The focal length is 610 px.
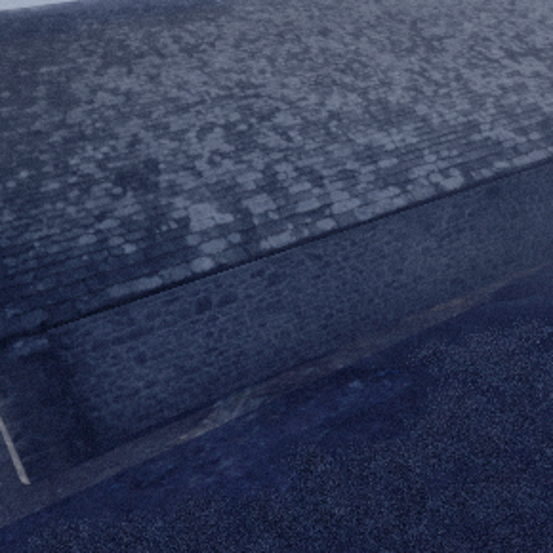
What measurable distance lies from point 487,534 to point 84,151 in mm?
11377

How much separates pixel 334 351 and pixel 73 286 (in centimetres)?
605

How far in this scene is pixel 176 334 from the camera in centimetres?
1285

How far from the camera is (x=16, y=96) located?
14742 millimetres

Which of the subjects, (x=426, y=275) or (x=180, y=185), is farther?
(x=426, y=275)

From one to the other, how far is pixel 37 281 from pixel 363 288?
23.7ft

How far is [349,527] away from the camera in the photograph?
8.25m

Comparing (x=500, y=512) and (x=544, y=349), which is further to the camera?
(x=544, y=349)

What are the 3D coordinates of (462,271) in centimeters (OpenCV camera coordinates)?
(496, -9, 1604)

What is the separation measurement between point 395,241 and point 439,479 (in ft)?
24.8

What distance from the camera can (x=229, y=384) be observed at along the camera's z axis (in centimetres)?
1357

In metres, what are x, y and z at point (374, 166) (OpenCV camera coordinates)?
(2.46, -2.66, 15.26)

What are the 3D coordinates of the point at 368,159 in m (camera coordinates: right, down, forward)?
(2.33, -2.87, 15.38)

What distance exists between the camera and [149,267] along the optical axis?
12574mm

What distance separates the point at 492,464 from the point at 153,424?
23.7 feet

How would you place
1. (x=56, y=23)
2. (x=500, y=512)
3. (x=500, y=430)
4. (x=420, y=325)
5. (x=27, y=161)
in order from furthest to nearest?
1. (x=56, y=23)
2. (x=420, y=325)
3. (x=27, y=161)
4. (x=500, y=430)
5. (x=500, y=512)

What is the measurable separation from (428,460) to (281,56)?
39.7 feet

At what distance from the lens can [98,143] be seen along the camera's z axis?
14.3 m

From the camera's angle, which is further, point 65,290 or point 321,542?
point 65,290

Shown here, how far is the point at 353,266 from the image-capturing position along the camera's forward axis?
47.6 ft

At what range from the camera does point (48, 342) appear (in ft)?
37.7

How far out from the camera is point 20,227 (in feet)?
41.6

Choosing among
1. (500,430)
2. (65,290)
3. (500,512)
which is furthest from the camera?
(65,290)
